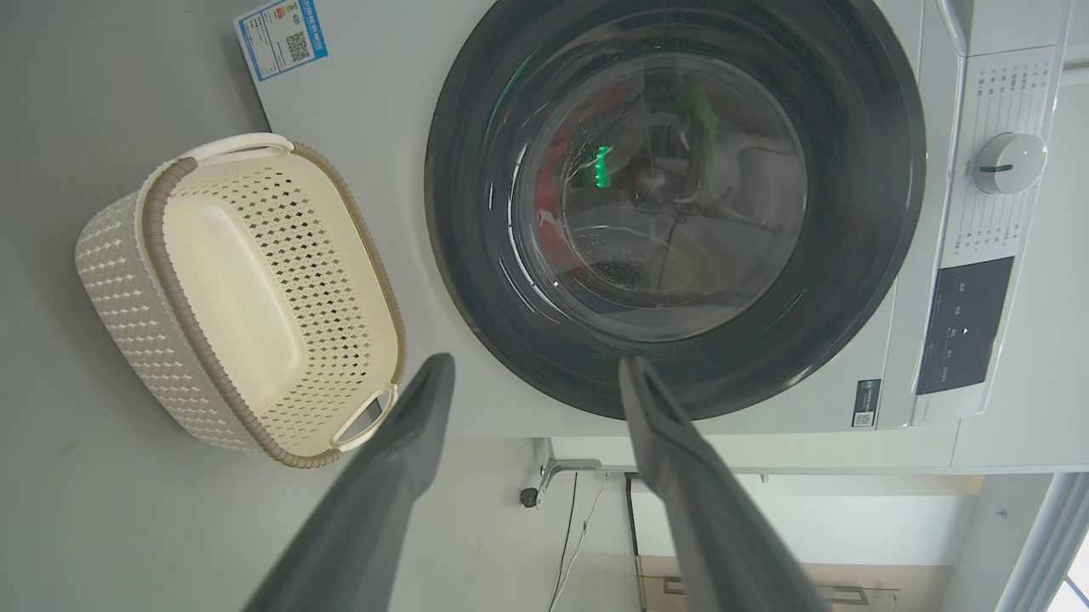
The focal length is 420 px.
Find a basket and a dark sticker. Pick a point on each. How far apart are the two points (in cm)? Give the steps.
Basket: at (228, 264), depth ≈ 42.9 cm
Dark sticker: at (868, 392), depth ≈ 45.0 cm
Offset in the image plane ≈ 70.5 cm
Depth offset = 45.0 - 42.9 = 2.1 cm
Straight-line distance = √(offset in the image plane² + depth offset²) = √(70.5² + 2.1²) = 70.5 cm
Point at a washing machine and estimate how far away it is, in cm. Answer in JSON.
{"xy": [704, 185], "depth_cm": 42.4}
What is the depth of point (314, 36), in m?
0.414
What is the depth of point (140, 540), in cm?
34.3
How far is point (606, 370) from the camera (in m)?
0.473
